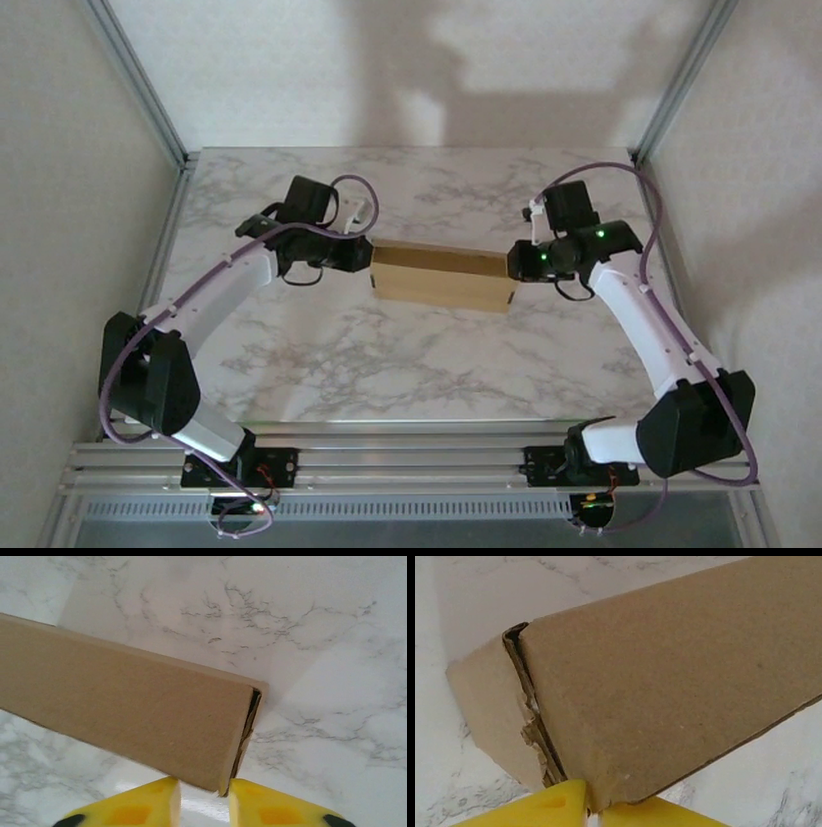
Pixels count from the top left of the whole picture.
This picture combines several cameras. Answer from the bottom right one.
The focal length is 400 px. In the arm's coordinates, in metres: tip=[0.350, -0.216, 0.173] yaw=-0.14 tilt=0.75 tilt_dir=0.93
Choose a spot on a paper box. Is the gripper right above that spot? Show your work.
Paper box: at (723, 670)
Spot straight below the gripper: (486, 756)
Offset right in the picture ≈ 0.030 m
Offset up in the picture ≈ 0.032 m
Picture right, in the arm's axes = (cos(yaw), sin(yaw)) = (cos(-0.14), sin(-0.14)) = (0.990, -0.140)
Picture up, in the arm's axes = (-sin(yaw), cos(yaw)) = (0.140, 0.990)
Move = offset right * picture right + offset up * picture up = 0.030 * (0.990, -0.140) + 0.032 * (0.140, 0.990) = (0.034, 0.027) m
Target = tip + move = (0.350, -0.216) + (0.034, 0.027) = (0.384, -0.189) m
Length of the move = sqrt(0.034^2 + 0.027^2) = 0.043 m
Lined up (within 0.02 m)? 0.043 >= 0.02, so no
